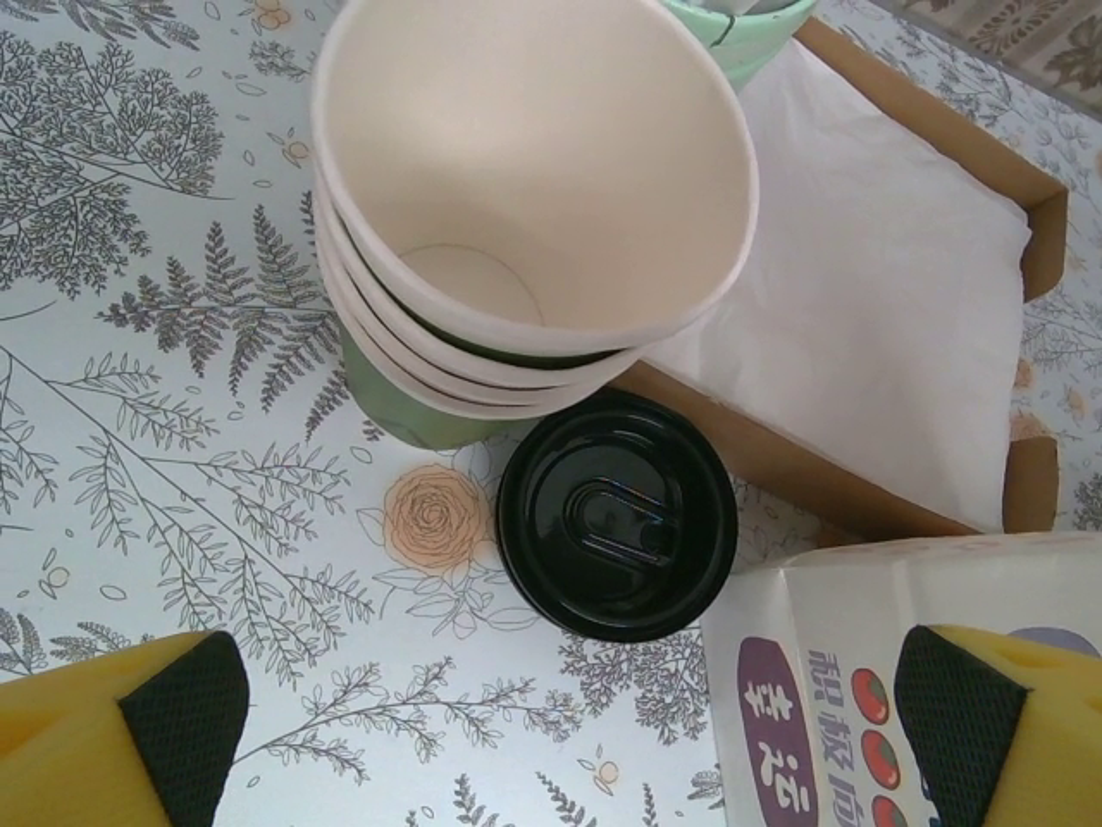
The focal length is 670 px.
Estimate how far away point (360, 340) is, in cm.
15.2
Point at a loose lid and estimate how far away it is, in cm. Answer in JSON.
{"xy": [615, 538], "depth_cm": 25.8}
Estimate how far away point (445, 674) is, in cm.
24.3
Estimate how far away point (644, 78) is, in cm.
15.1
